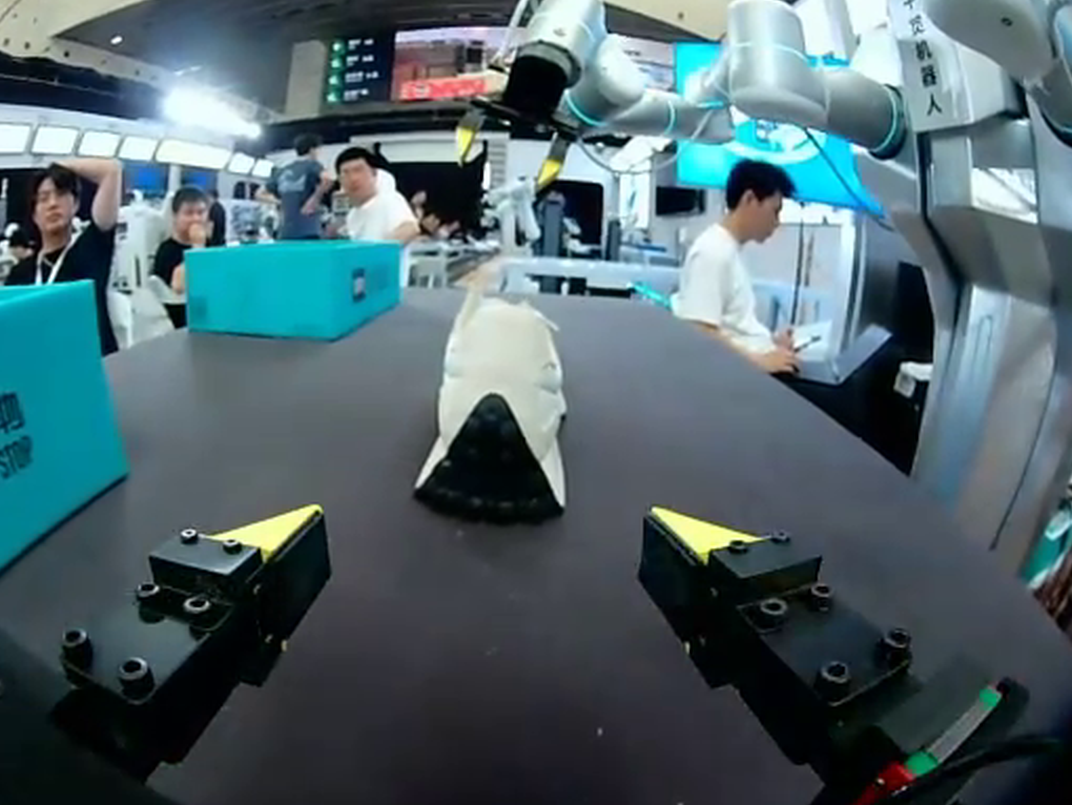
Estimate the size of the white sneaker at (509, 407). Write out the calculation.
Physical span ≈ 12.7 cm
Edges: (485, 518), (532, 305)
Span in the image = √((532 - 485)² + (518 - 305)²) = 218 px
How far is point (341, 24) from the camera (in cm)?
481.0
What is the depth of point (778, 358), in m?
1.165
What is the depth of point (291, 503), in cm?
24.7
